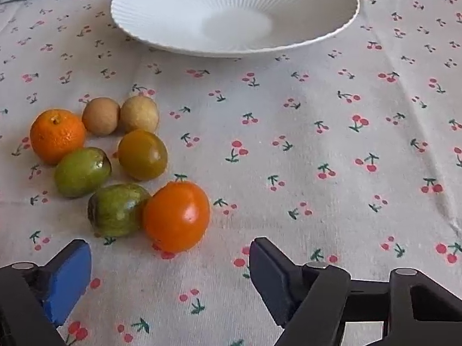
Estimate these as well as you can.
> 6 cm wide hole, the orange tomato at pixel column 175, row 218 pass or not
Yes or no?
yes
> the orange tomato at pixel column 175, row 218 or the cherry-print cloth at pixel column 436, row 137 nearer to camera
orange tomato
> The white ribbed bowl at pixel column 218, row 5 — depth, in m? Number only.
0.388
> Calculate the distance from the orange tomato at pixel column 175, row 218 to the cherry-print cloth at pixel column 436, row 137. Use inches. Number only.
7.5
